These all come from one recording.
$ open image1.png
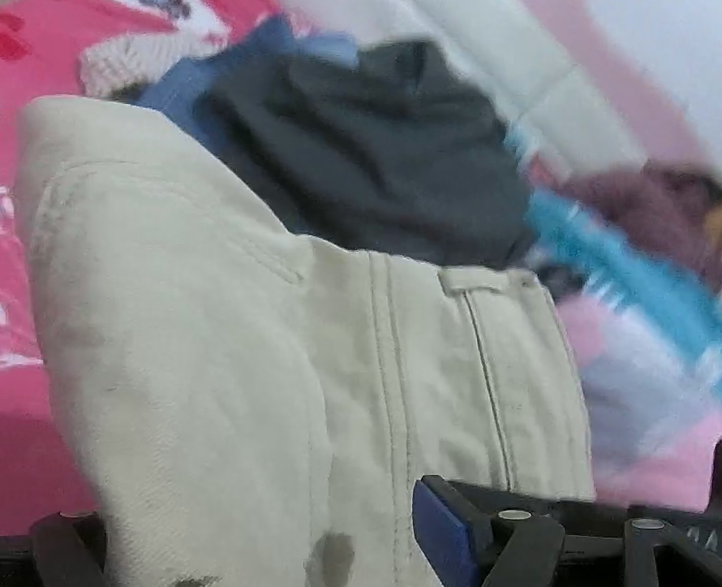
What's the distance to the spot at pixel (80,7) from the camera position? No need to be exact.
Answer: 62 centimetres
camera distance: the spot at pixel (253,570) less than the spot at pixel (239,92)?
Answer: Yes
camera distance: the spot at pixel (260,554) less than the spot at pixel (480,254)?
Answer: Yes
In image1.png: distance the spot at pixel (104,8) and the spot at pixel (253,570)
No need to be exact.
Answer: 75 centimetres
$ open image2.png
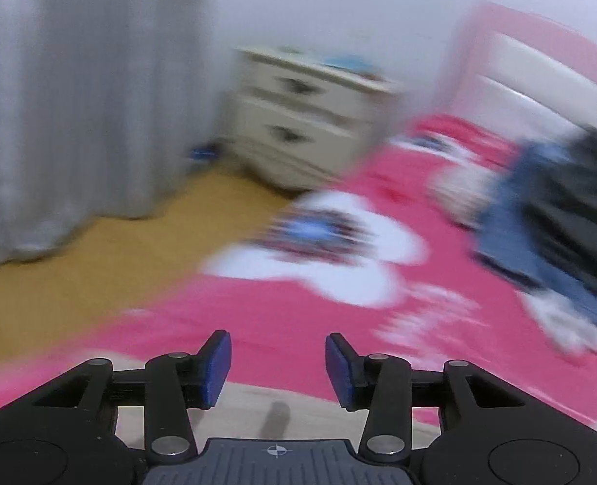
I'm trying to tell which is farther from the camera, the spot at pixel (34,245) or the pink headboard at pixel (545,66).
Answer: The pink headboard at pixel (545,66)
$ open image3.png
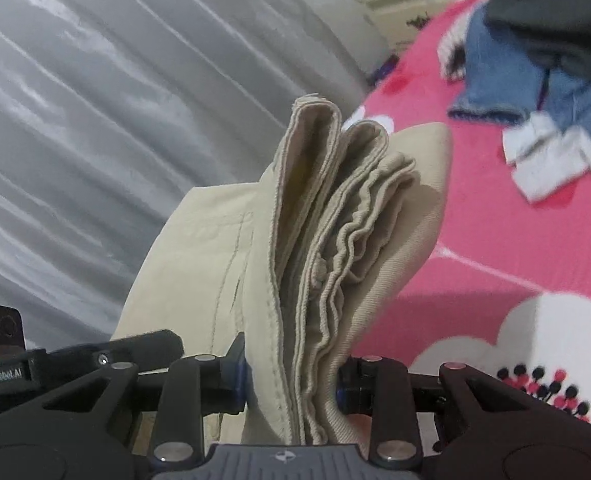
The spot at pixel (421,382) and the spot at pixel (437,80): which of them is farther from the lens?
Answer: The spot at pixel (437,80)
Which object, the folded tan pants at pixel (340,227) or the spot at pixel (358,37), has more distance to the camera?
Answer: The spot at pixel (358,37)
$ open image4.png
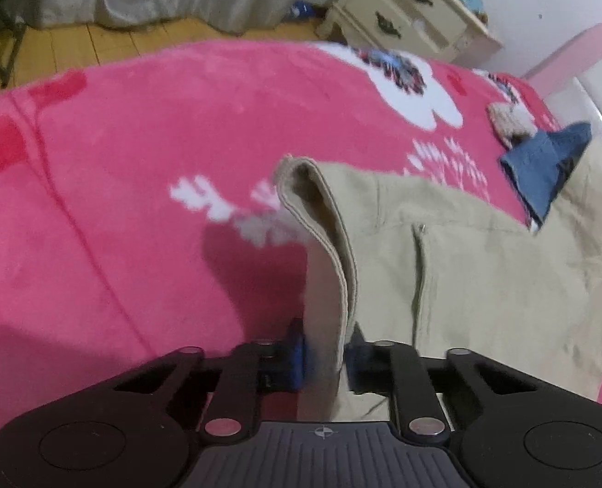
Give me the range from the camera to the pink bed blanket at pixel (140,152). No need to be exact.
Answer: 17 centimetres
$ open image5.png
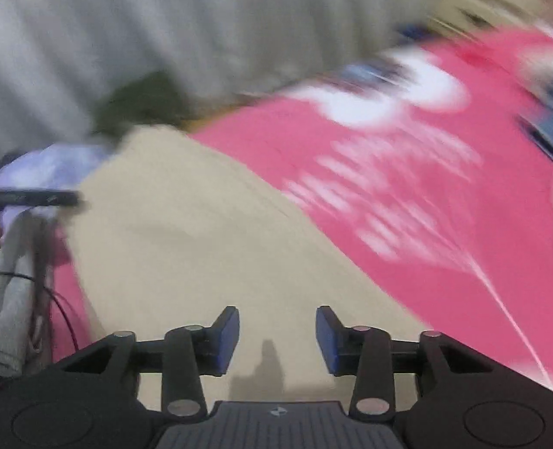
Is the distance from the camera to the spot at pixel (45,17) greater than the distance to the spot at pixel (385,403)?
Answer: Yes
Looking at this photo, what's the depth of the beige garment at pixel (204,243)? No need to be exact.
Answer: 29 centimetres
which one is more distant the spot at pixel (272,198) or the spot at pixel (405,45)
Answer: The spot at pixel (405,45)
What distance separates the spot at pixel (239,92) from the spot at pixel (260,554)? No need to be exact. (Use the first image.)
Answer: 53 centimetres
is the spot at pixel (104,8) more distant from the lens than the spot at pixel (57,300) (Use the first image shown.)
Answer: Yes
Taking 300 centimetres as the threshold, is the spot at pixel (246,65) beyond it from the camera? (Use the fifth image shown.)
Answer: No
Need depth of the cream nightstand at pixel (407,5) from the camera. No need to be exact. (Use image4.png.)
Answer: 98 centimetres
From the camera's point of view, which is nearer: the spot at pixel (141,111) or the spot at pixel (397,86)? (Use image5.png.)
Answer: The spot at pixel (397,86)
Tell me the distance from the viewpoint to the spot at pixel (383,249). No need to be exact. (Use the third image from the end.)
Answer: 11 centimetres
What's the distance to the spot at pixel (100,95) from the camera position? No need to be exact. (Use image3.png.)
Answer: 110 centimetres
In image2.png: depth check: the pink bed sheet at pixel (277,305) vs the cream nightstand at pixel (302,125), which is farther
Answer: The cream nightstand
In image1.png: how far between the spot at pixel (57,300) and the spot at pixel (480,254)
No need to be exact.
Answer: 61 centimetres
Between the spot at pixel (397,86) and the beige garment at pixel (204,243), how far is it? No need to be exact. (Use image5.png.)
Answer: 30 centimetres
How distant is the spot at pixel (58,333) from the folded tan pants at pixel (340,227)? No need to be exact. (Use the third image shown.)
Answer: 152 centimetres
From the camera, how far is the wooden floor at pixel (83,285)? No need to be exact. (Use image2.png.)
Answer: 84 centimetres
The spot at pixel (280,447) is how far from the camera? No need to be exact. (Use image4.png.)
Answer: 6 centimetres
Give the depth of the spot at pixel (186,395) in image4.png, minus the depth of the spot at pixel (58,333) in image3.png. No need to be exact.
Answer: -118 centimetres
